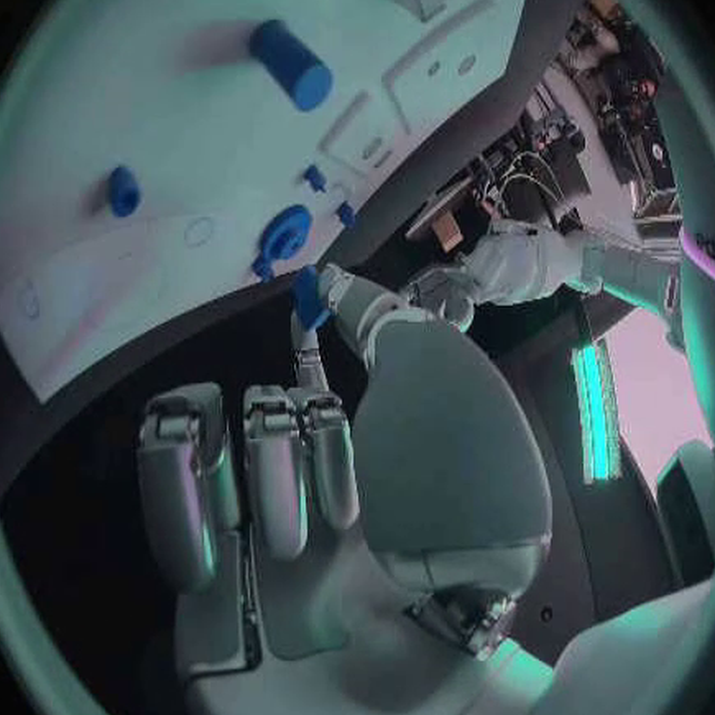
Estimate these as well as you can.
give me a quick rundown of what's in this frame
A grey robot hand is pinching a small part beside a light-coloured work surface with several loose parts on it. Another robotic arm or hand is visible behind it. The background has cluttered equipment with cables and a bright greenish light strip.
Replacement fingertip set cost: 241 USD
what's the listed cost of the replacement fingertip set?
The replacement fingertip set costs 241 USD.
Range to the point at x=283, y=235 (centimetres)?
Roughly 20.1 cm from the viewpoint.
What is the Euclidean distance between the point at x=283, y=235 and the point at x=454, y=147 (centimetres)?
Close to 35.3 cm.
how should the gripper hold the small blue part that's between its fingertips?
Gentle, steady pinch
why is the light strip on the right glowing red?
It's not red, it's green-cyan
